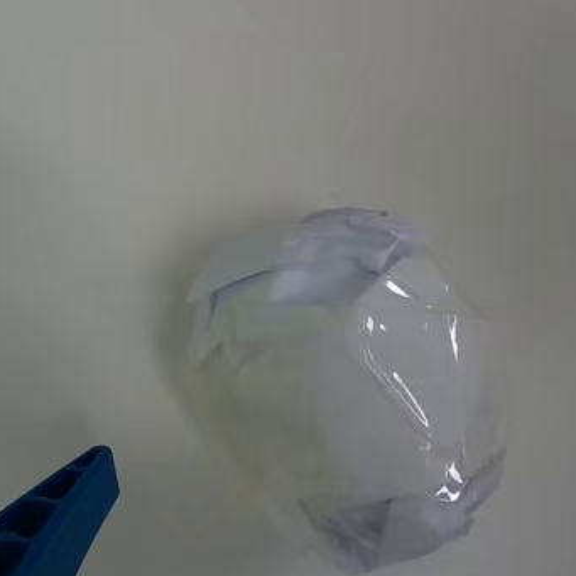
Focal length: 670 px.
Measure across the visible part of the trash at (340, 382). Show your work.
True size ~ 6.4 cm
Endpoints: (238, 469), (453, 288)
Apparent size = sqrt((453 - 238)**2 + (469 - 288)**2) = 281 px
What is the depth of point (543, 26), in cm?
24.4
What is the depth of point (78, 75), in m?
0.187
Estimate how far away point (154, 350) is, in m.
0.177
